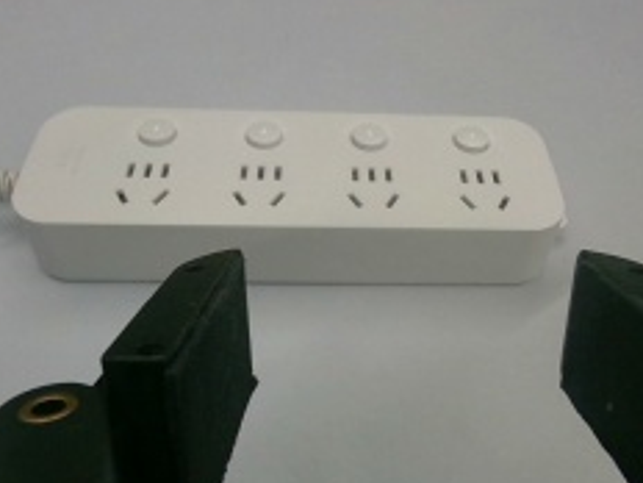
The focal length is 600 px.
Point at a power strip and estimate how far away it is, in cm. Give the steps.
Pixel: (356, 198)
Endpoints: (15, 192), (561, 200)
Span in the image = sqrt((561 - 15)^2 + (200 - 192)^2) = 546 px
True span: about 20.2 cm
Depth = focal length * true span / span in the image = 600 * 20.2 / 546 = 22.2 cm
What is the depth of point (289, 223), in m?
0.215
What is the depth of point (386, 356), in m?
0.222
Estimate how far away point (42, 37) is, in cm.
33.1
